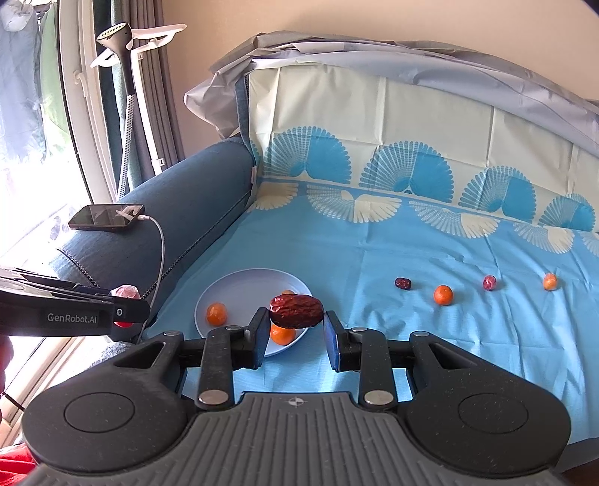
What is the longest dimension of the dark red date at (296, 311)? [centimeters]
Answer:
2.7 cm
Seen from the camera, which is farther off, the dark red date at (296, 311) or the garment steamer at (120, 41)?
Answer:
The garment steamer
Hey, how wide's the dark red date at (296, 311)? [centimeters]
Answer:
1.8 cm
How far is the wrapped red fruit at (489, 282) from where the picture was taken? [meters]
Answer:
0.467 m
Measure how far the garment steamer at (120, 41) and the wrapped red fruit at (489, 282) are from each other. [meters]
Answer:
1.205 m
